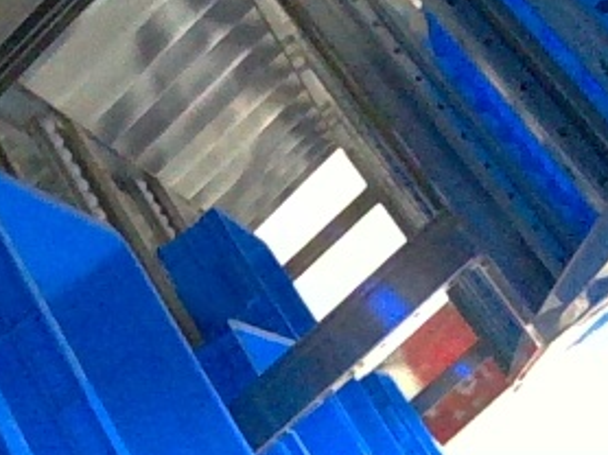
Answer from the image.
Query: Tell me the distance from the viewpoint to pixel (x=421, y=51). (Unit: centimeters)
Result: 89.7 centimeters
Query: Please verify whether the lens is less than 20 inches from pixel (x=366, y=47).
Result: No
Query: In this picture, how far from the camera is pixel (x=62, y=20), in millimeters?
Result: 1248 millimeters
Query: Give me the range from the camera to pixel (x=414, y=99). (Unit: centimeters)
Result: 96.3 centimeters
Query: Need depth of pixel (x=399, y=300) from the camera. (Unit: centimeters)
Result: 99.5 centimeters
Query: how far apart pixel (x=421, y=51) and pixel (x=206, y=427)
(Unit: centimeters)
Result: 43.7 centimeters
